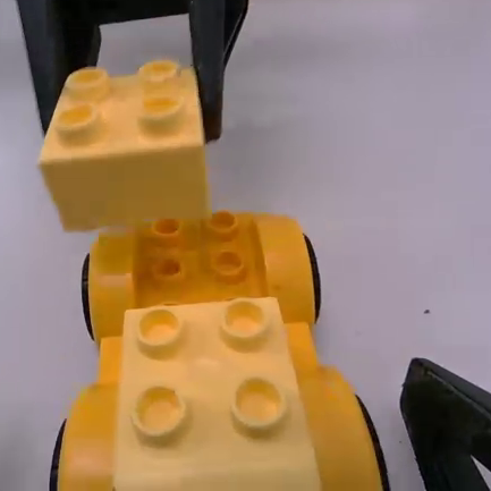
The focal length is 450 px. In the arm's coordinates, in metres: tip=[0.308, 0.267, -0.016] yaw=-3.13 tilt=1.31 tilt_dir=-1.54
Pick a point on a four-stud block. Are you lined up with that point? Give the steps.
Four-stud block: pixel (126, 162)
Spot straight below the gripper: (185, 387)
Offset right in the picture ≈ -0.009 m
Offset up in the picture ≈ 0.023 m
Picture right, in the arm's axes = (cos(yaw), sin(yaw)) = (cos(-3.13), sin(-3.13)) = (-1.000, -0.012)
Picture up, in the arm's axes = (-sin(yaw), cos(yaw)) = (0.012, -1.000)
Move = offset right * picture right + offset up * picture up = -0.009 * (-1.000, -0.012) + 0.023 * (0.012, -1.000) = (0.009, -0.023) m
New position = tip + move = (0.308, 0.267) + (0.009, -0.023) = (0.317, 0.244) m
Length of the move = sqrt(0.009^2 + (-0.023)^2) = 0.025 m
Lined up (within 0.02 m)? 0.025 >= 0.02, so no
